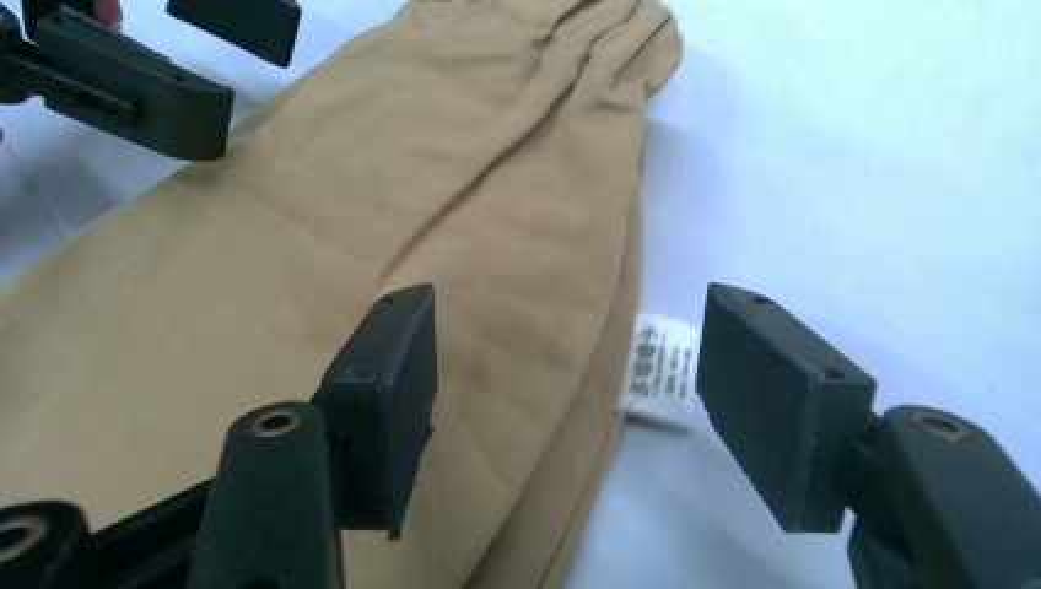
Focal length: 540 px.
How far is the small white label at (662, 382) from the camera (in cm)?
12.7
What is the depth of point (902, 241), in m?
0.138
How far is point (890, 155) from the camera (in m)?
0.151
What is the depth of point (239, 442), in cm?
6.3
